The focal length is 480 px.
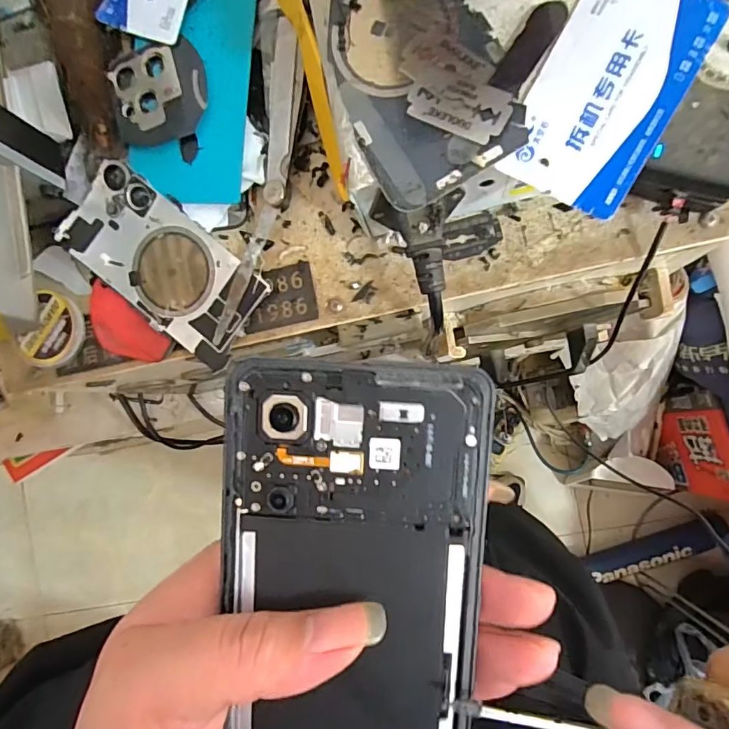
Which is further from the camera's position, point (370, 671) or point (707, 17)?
point (707, 17)

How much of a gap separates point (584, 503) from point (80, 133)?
4.139ft

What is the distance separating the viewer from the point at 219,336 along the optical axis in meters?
0.302

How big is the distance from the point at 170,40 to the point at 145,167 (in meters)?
0.073

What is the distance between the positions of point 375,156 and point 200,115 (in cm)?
14.6

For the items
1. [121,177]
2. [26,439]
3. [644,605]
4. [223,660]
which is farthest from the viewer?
[644,605]

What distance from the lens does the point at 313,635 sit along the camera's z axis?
0.123 metres

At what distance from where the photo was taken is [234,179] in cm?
30.2

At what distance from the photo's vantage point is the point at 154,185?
309mm

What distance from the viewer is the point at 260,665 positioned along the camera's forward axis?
11.8 cm

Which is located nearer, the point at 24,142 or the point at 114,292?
the point at 24,142

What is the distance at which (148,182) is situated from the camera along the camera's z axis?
0.309 m

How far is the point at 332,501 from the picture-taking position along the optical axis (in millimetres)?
137

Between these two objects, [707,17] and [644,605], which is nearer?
[707,17]

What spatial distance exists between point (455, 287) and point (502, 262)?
0.029 m

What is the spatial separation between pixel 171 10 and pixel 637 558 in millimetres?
1309

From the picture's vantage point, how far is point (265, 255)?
0.995 ft

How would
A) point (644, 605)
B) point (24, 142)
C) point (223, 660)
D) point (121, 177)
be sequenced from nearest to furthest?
1. point (223, 660)
2. point (24, 142)
3. point (121, 177)
4. point (644, 605)

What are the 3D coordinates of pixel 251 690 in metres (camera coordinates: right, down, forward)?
(-0.029, 0.083, 0.116)

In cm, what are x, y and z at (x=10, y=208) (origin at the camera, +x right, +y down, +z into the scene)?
(-18.2, -7.8, 26.5)

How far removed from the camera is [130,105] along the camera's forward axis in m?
0.312

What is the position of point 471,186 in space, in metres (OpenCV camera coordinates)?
(0.054, -0.087, 0.251)
